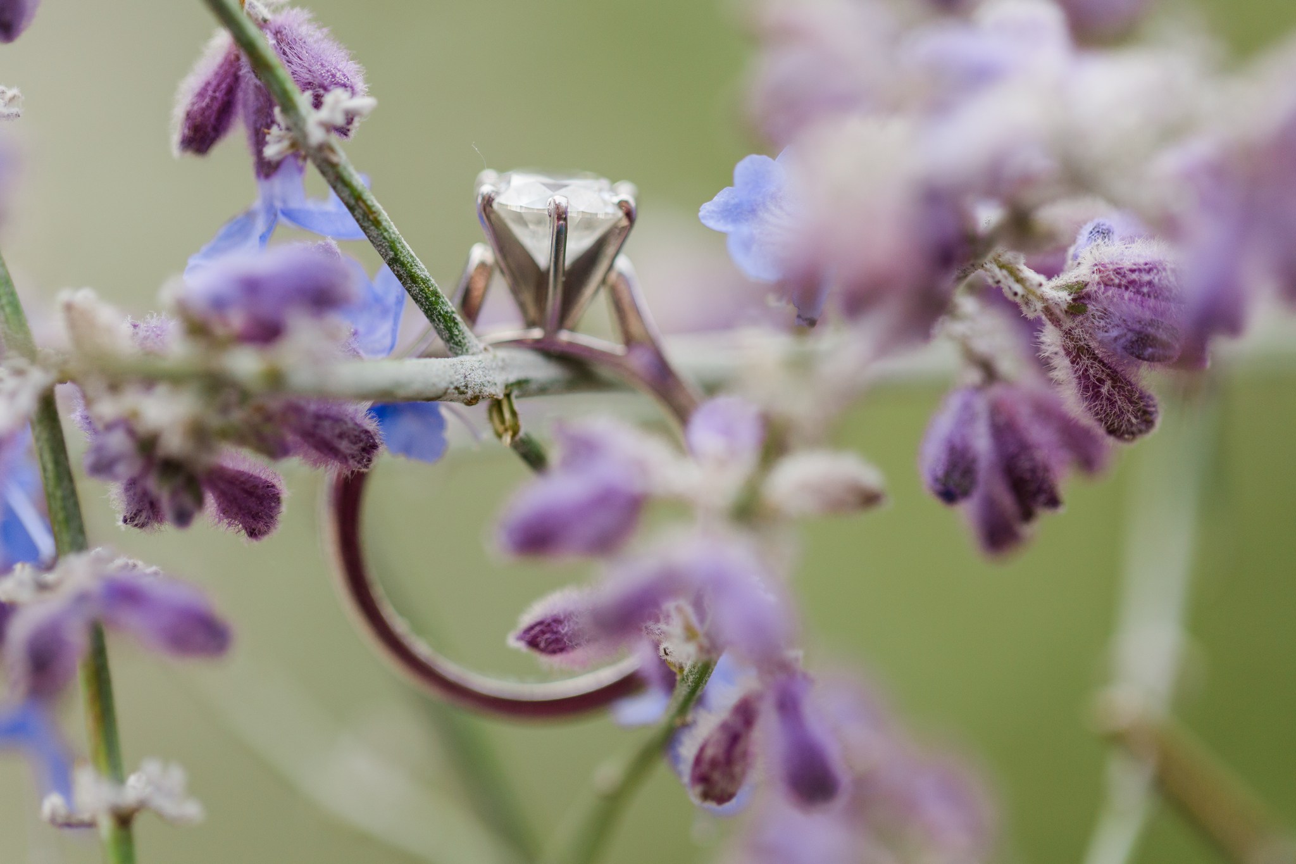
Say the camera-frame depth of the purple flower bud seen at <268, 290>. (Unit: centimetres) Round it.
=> 8 centimetres
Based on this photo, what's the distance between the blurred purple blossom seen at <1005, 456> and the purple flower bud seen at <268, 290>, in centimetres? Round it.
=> 4 centimetres
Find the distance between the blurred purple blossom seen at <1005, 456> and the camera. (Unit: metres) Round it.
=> 0.10 metres
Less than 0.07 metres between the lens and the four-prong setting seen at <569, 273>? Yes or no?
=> no
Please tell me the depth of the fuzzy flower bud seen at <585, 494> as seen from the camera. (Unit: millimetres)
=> 80 millimetres
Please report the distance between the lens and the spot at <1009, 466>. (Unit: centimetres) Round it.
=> 10 centimetres
